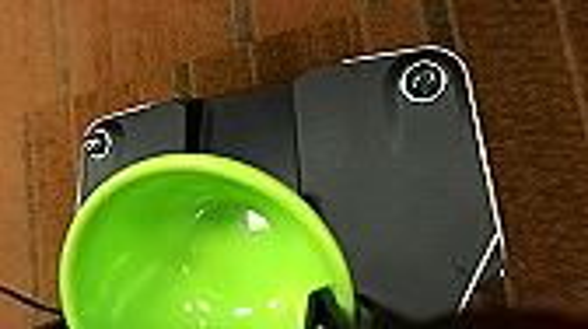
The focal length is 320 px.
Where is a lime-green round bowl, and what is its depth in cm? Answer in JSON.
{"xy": [201, 250], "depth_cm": 15.9}
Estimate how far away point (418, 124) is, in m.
0.403
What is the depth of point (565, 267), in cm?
58.4
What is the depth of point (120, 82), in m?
0.900
